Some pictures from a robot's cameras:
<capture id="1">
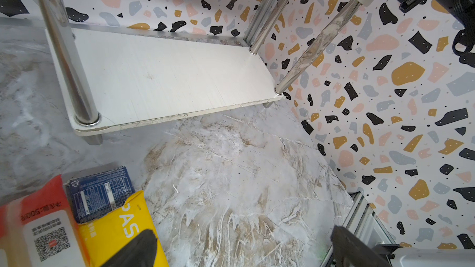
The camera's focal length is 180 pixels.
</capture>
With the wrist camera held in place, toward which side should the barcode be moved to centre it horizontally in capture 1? right
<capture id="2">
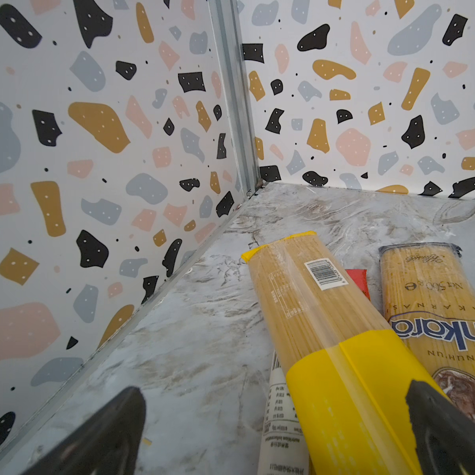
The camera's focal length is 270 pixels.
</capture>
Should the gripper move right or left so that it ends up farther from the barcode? left
